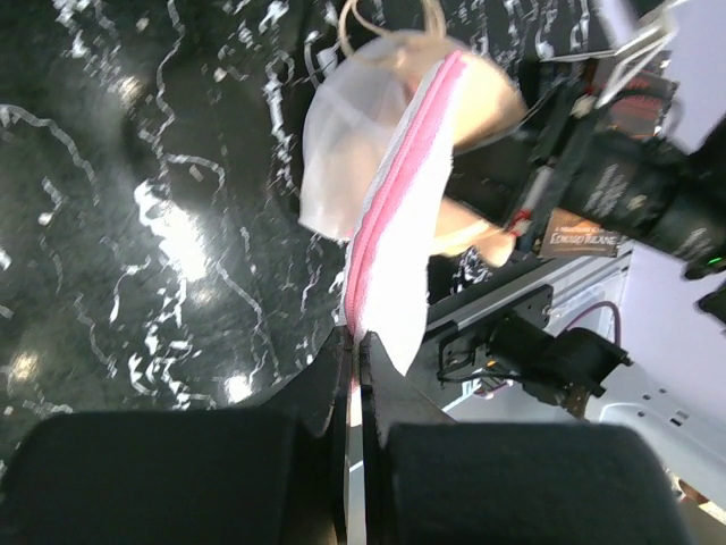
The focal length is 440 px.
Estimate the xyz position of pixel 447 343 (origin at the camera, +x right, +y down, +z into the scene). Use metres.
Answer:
(0.095, 0.077, 0.510)

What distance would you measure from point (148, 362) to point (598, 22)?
1.779 ft

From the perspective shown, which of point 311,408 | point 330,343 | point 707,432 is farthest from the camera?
point 707,432

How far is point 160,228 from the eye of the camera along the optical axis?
0.974 ft

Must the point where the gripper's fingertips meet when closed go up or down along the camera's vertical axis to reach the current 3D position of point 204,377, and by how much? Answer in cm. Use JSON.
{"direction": "down", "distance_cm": 6.3}

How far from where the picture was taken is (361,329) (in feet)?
0.442

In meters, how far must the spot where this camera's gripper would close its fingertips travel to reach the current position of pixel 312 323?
0.257

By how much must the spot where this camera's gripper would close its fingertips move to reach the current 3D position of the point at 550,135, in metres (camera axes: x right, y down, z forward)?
(0.113, -0.103, 0.113)

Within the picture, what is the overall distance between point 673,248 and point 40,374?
1.348 ft

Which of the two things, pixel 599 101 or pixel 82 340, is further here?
pixel 82 340

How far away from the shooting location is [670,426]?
1.300 feet

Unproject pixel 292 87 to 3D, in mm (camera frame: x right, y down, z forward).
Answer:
(-51, -133, 310)

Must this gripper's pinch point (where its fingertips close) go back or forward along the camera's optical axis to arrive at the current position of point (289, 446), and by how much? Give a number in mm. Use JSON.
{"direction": "back", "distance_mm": 114}

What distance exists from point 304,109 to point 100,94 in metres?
0.130

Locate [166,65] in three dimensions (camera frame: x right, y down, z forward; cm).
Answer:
(-11.9, -12.7, 26.3)

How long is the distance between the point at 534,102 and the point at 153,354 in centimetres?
42.7

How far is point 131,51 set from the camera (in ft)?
0.823

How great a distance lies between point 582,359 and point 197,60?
437 millimetres

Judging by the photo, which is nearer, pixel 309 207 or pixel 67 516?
pixel 67 516

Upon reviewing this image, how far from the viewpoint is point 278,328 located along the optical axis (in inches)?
15.04

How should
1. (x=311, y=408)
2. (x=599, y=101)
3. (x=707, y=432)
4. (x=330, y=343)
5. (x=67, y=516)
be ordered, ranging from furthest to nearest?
(x=707, y=432), (x=599, y=101), (x=330, y=343), (x=311, y=408), (x=67, y=516)

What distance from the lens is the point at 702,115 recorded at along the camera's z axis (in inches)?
21.95

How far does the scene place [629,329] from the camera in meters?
0.764

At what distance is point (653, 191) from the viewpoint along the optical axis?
25.9 centimetres

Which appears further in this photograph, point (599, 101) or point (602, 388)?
point (602, 388)

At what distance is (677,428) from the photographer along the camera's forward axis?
394mm

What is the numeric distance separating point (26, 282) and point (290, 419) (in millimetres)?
304
